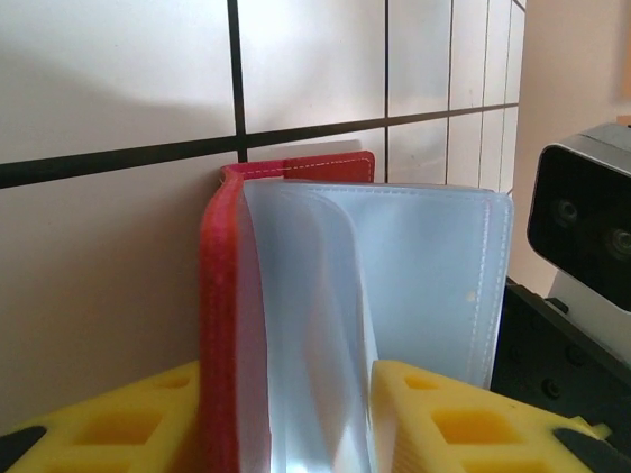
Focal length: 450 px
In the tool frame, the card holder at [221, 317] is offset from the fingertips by 0.01 m to the left, 0.03 m up and 0.01 m back.
